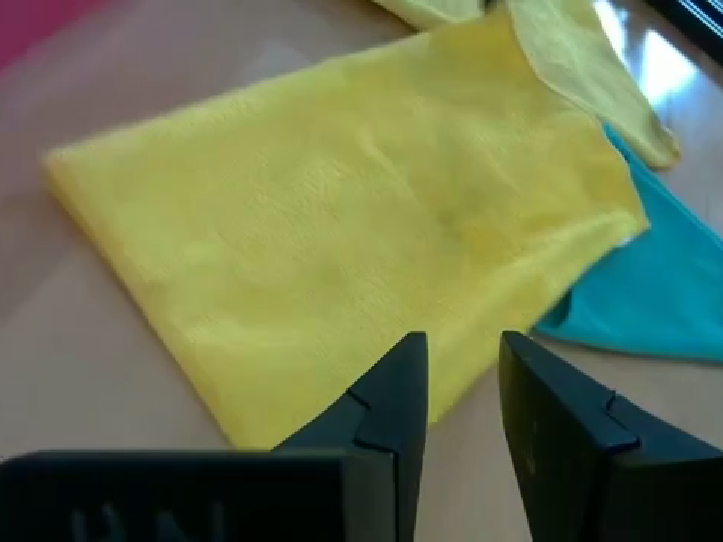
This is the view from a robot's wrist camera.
(1) Could the gripper sweep through the whole left half of the photo and hit the part of the teal towel located at (672, 300)? Format: JSON
Solution: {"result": "no"}
(2) Trimming one side off the image so that the part of the teal towel located at (672, 300) is cut out, which side goes, the left or right? Format: JSON
Solution: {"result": "right"}
